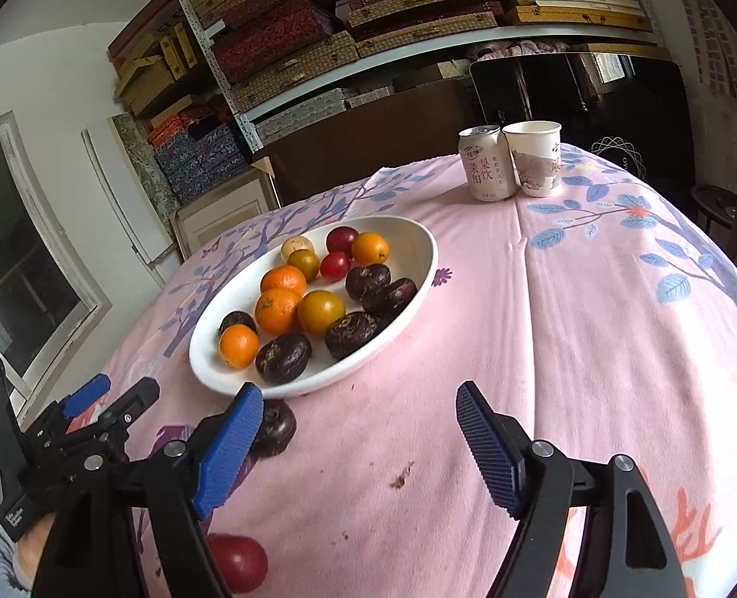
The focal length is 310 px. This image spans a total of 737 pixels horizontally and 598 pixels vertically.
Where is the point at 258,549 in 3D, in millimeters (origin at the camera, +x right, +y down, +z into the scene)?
(-59, 136, 121)

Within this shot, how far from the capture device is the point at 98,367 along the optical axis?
0.92 meters

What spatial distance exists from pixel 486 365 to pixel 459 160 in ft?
1.45

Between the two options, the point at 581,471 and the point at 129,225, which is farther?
the point at 129,225

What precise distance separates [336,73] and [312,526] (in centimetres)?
126.3

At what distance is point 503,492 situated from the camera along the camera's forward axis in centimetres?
6.6

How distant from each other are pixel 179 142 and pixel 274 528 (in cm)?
169.3

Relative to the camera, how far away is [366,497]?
0.484 ft

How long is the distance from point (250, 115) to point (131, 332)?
104.5 cm

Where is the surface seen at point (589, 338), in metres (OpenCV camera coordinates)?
(0.144, 0.025, 0.164)

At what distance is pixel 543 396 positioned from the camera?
0.15 meters

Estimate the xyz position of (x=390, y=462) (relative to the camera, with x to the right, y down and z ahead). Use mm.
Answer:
(13, 94, 161)

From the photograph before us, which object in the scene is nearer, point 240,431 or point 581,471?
point 581,471

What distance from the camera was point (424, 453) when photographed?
159mm

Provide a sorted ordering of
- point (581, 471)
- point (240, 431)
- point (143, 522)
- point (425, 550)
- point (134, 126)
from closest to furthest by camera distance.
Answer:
point (581, 471) < point (240, 431) < point (425, 550) < point (143, 522) < point (134, 126)

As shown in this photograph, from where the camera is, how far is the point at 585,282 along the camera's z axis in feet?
0.65

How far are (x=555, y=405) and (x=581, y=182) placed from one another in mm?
304

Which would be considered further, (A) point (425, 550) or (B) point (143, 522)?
(B) point (143, 522)

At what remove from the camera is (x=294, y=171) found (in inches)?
46.69

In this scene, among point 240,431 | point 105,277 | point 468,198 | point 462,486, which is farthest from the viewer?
point 105,277

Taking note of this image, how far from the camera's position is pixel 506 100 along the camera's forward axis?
809 millimetres

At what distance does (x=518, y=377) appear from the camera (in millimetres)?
171

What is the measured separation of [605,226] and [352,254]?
0.26m
